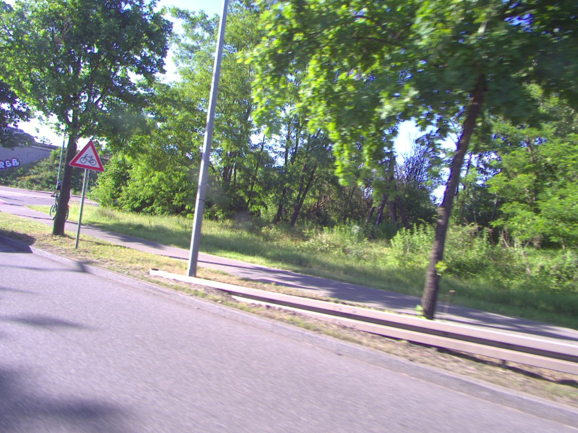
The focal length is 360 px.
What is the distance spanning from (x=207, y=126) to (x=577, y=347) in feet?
25.0

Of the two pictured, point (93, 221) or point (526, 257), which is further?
point (93, 221)

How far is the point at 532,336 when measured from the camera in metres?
6.16

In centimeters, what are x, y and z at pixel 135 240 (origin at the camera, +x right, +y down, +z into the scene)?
(-578, 88, 1328)

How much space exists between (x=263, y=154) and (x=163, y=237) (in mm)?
11558

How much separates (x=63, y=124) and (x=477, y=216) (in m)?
21.2

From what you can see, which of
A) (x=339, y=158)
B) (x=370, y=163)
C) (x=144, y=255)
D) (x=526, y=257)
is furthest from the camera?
(x=526, y=257)

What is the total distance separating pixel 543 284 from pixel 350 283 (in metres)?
5.95

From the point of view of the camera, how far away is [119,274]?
7247 mm

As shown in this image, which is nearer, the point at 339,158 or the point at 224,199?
the point at 339,158

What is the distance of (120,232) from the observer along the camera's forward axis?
590 inches

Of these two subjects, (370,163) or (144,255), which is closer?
(370,163)

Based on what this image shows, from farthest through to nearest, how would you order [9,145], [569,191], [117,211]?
[117,211], [9,145], [569,191]

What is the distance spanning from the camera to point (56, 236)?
10.8m

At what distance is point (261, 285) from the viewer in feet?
25.7

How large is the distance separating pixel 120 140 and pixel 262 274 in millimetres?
5407

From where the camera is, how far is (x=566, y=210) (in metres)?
11.1

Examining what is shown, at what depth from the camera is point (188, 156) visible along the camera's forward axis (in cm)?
2341

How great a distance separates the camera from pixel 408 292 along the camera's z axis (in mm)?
9034

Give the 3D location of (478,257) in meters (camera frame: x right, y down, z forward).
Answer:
(6.95, 1.44, 13.16)

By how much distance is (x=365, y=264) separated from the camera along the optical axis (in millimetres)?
13417

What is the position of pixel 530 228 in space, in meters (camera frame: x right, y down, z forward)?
(8.40, 0.40, 12.50)

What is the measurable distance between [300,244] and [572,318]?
10.5 metres
